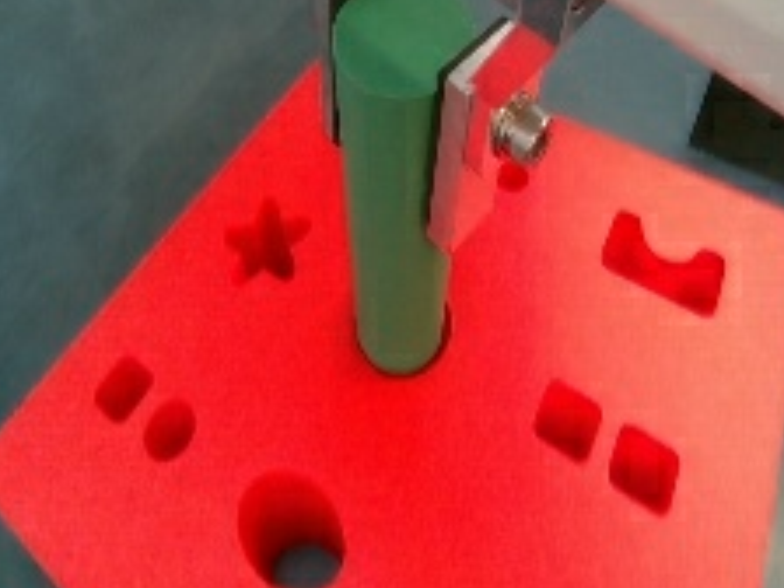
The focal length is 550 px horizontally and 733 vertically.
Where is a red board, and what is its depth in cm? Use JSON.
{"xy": [568, 509], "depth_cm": 16.7}
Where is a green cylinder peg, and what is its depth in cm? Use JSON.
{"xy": [393, 40], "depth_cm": 12.3}
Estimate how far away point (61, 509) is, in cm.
18.1
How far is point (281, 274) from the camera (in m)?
0.255
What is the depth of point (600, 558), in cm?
15.9
